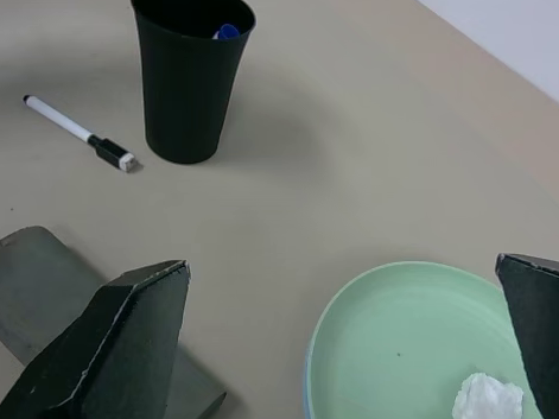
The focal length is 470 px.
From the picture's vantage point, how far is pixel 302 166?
405 millimetres

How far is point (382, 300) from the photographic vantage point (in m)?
0.314

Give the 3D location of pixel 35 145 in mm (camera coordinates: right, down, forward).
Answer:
(-182, -48, 352)

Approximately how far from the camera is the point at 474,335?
316mm

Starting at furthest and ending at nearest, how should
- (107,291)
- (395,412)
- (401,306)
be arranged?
(401,306) > (395,412) > (107,291)

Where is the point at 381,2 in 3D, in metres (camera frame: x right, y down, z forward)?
(0.152, -0.308, 0.701)

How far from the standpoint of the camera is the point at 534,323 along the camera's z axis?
0.284 feet

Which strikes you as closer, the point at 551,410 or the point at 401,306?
the point at 551,410

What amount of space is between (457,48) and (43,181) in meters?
0.567

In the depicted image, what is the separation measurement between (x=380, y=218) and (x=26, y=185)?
0.265m

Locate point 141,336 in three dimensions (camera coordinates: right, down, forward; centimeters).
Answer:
(-2.3, 2.1, 7.6)

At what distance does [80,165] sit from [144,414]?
0.305m

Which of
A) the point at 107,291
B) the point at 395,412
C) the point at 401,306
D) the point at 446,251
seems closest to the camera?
the point at 107,291

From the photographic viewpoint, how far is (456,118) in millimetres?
529

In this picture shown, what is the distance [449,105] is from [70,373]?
1.816ft

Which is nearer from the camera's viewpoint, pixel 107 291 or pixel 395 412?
pixel 107 291

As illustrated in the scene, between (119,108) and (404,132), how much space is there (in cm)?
27.6

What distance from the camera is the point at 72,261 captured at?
0.880 feet

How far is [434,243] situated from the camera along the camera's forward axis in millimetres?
381

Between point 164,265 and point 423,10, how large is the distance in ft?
2.421

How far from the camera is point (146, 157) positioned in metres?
0.369

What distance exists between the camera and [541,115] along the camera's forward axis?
582 millimetres

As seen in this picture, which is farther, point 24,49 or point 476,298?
point 24,49
